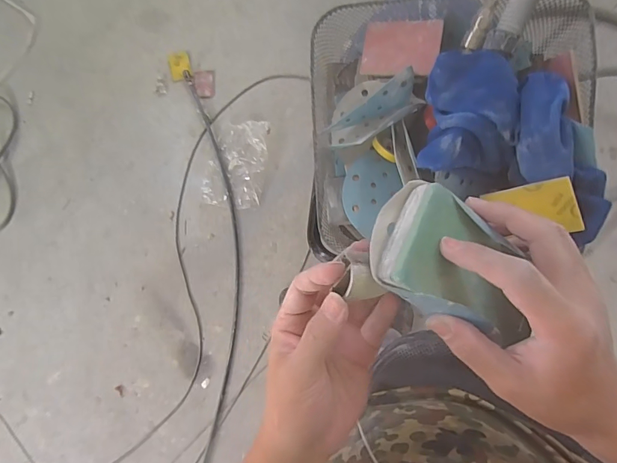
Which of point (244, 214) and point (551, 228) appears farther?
point (244, 214)

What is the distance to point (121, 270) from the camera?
1407 millimetres

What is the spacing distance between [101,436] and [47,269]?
1.997 feet

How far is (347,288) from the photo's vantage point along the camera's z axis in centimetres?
25.4

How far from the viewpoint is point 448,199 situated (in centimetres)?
25.7

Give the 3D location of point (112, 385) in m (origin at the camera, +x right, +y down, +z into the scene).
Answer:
(-0.674, 0.530, 1.385)

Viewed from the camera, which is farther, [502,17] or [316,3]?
[316,3]

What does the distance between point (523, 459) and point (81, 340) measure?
4.759ft

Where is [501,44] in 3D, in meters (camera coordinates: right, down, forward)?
(0.234, -0.227, 0.489)

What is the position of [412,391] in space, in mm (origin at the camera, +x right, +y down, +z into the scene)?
(111, 171, 433)

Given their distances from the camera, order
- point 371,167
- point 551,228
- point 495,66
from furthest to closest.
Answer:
point 371,167 → point 495,66 → point 551,228

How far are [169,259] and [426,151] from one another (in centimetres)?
112.2

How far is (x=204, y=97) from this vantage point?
145.1cm

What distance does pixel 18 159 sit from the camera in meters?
1.50

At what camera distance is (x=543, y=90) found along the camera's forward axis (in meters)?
0.48

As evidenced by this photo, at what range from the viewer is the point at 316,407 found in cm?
26.8

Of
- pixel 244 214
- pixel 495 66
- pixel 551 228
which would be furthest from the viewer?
pixel 244 214

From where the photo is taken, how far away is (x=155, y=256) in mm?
1410

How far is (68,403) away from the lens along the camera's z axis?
4.566ft

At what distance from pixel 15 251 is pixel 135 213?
18.02 inches

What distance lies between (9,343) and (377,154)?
1.50 metres

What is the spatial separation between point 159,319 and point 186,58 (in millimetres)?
934

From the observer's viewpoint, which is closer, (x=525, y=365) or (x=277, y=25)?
(x=525, y=365)
